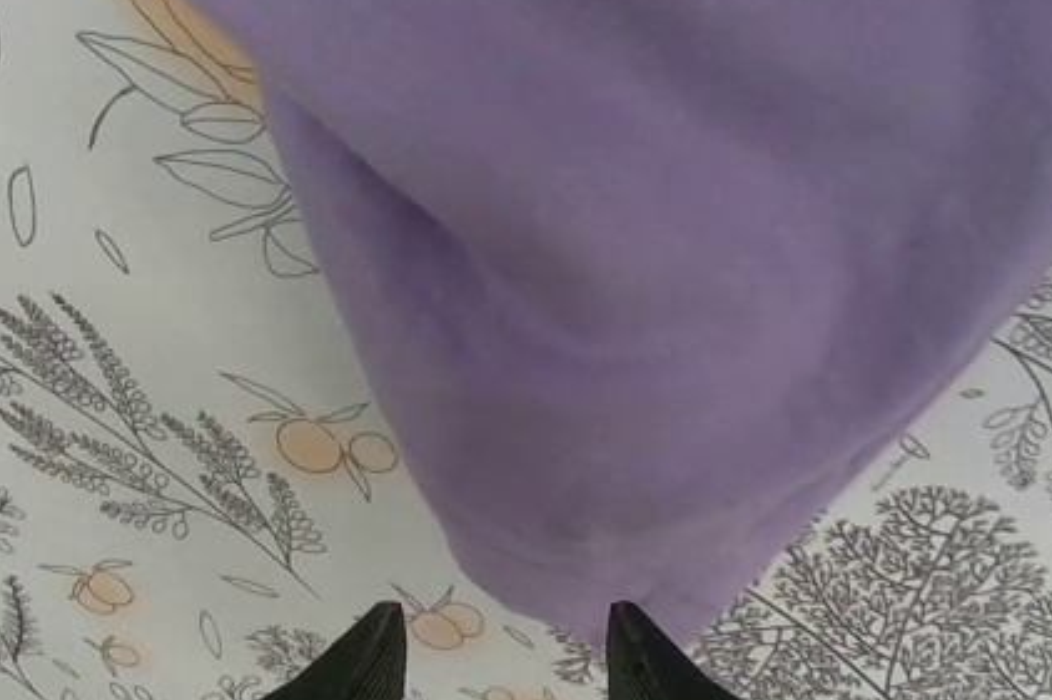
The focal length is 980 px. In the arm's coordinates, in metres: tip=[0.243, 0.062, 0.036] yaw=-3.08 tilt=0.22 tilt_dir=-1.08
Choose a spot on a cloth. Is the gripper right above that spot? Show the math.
Cloth: pixel (679, 178)
Spot straight below the gripper: (513, 550)
Error right in the picture ~ 0.021 m
Error up in the picture ~ 0.062 m
Picture right, in the arm's axes = (cos(yaw), sin(yaw)) = (cos(-3.08), sin(-3.08)) = (-0.998, -0.062)
Picture up, in the arm's axes = (-sin(yaw), cos(yaw)) = (0.062, -0.998)
Move = error right * picture right + error up * picture up = 0.021 * (-0.998, -0.062) + 0.062 * (0.062, -0.998) = (-0.017, -0.063) m
Goal = tip + move = (0.243, 0.062) + (-0.017, -0.063) = (0.226, -0.001) m
Distance to move = sqrt((-0.017)**2 + (-0.063)**2) = 0.065 m
Lined up (within 0.02 m)? 0.065 >= 0.02, so no
